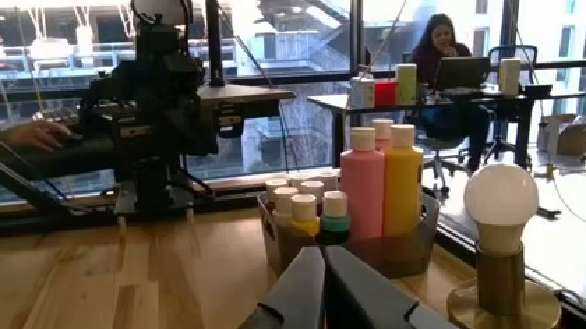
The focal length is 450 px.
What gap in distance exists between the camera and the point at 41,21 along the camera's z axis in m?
3.178

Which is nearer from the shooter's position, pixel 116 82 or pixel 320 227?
pixel 320 227

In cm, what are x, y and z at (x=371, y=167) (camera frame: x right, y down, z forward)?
(8.7, 0.4, 50.0)

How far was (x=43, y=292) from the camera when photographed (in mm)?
508

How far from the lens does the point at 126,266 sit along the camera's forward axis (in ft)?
1.857

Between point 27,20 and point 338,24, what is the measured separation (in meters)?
2.289

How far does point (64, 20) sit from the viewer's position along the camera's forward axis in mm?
3209

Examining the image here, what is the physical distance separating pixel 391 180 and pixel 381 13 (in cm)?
350.7

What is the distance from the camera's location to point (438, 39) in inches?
116.08

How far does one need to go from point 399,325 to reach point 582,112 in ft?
16.718

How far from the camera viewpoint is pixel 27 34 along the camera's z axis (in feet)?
10.418

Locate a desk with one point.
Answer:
(521,94)

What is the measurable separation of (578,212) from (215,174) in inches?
100.42

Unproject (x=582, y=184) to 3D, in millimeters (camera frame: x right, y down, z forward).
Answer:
(2224, 158, 3480)

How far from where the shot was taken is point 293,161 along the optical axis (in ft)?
12.111

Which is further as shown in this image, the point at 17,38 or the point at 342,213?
the point at 17,38

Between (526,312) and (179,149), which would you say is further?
(179,149)

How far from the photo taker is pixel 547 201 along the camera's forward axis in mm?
3144
